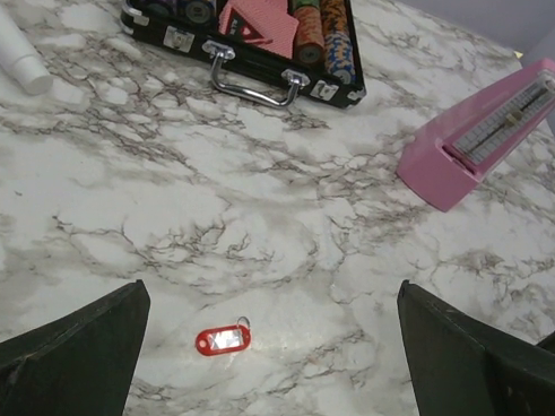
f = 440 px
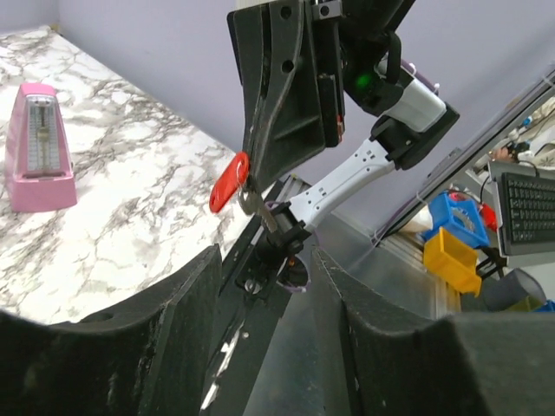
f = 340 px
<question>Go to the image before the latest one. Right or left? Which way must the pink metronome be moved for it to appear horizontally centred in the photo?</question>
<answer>left</answer>
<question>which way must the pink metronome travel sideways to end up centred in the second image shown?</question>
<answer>right</answer>
